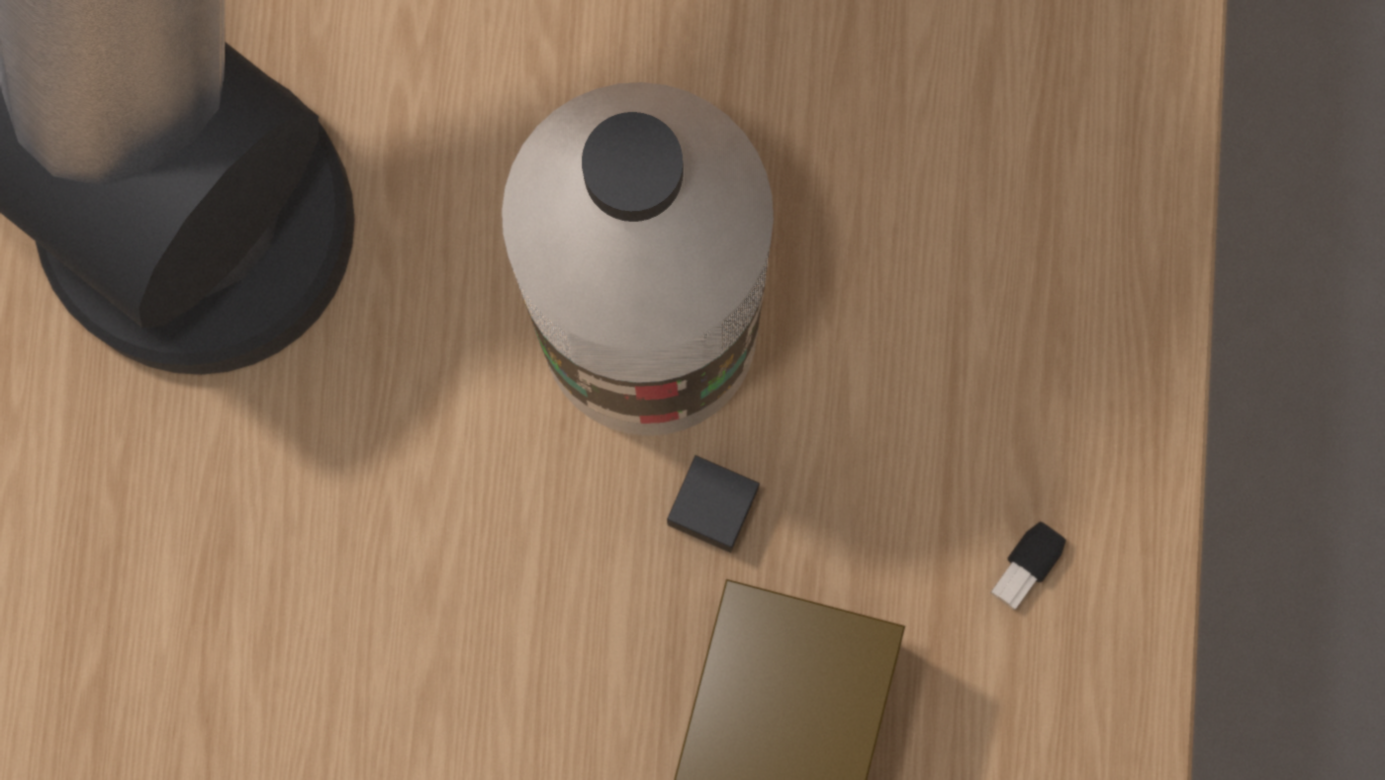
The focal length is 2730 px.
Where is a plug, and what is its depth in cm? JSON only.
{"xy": [1029, 563], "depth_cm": 108.7}
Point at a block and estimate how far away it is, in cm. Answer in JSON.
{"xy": [712, 504], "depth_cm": 107.6}
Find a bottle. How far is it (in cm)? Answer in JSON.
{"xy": [641, 252], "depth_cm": 83.8}
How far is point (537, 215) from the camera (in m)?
0.86
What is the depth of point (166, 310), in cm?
95.6
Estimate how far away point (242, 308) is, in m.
1.08
